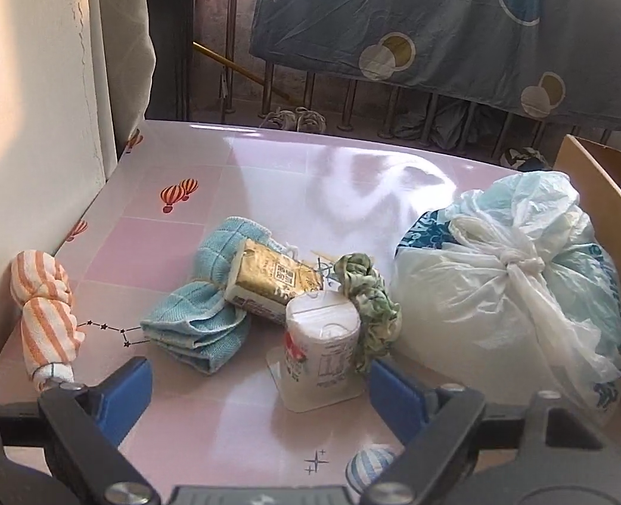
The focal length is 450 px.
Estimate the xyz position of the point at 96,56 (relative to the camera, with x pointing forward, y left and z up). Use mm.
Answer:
(393, 219, 209)

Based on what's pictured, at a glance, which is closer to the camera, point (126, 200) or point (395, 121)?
point (126, 200)

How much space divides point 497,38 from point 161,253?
4.378 ft

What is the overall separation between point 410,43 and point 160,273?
1.251 metres

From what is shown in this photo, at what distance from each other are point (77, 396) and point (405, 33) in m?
1.448

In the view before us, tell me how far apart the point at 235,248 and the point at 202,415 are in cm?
13.2

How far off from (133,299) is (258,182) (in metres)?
0.208

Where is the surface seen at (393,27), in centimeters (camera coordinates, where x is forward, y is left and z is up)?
(127.4, -28.0, 71.4)

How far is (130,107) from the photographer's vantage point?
0.503m

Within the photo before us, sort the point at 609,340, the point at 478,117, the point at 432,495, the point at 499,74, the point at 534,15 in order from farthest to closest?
the point at 478,117 → the point at 499,74 → the point at 534,15 → the point at 609,340 → the point at 432,495

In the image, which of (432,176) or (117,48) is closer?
(117,48)

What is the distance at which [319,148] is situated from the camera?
0.563m

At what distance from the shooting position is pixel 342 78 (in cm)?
147.9

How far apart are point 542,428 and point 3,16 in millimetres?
376

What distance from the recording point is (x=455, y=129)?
1.505 m

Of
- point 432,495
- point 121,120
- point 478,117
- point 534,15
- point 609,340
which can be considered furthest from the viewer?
point 478,117

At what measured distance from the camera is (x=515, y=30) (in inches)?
47.51

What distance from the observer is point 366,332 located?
0.964 ft

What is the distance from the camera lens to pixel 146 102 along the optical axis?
52.5cm

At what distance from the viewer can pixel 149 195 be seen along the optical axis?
0.458 metres

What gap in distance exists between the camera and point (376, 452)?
27.2 cm

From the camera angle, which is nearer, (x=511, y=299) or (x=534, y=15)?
(x=511, y=299)

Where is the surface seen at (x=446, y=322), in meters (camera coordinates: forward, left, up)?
(0.287, -0.092, -0.046)
